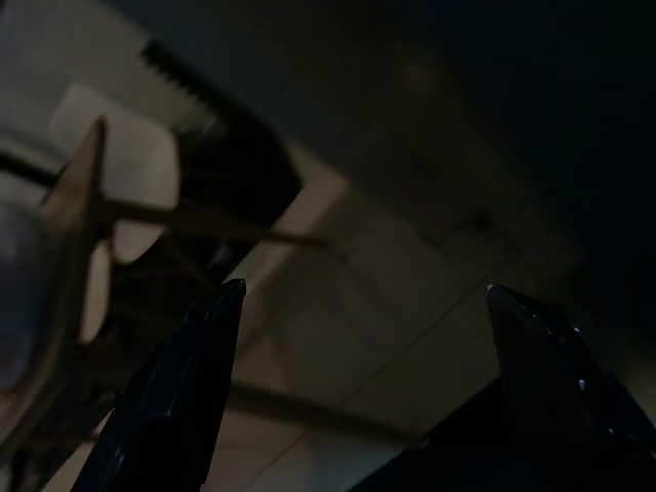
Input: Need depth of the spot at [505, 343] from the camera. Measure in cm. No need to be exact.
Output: From the viewpoint of this photo, the spot at [505, 343] is 10 cm away.
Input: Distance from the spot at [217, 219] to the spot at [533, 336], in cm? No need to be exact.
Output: In the real scene, the spot at [533, 336] and the spot at [217, 219] are separated by 90 cm, point to point.
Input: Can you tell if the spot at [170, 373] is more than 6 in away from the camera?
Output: no
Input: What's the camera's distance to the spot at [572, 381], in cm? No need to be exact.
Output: The spot at [572, 381] is at a depth of 8 cm.
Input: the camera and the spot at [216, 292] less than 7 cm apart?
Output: no
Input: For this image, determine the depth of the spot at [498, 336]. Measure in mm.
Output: The estimated depth of the spot at [498, 336] from the camera is 108 mm.
